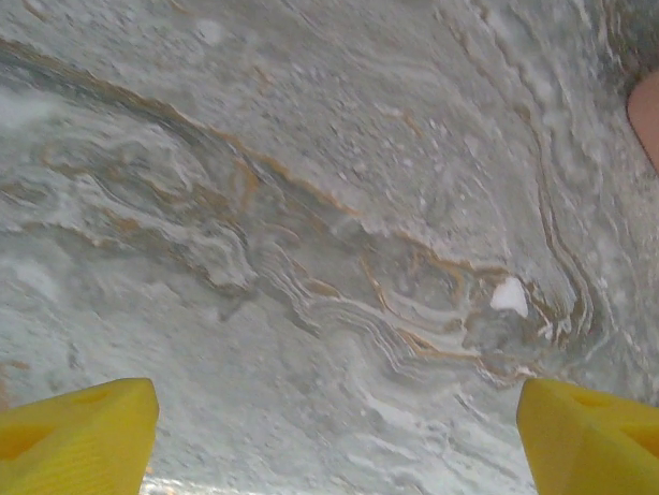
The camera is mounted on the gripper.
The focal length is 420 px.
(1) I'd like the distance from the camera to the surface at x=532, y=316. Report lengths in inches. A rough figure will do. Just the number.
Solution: 8
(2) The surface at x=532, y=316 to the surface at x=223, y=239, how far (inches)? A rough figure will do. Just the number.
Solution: 6
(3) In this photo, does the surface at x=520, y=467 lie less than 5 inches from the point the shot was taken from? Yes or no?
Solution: No
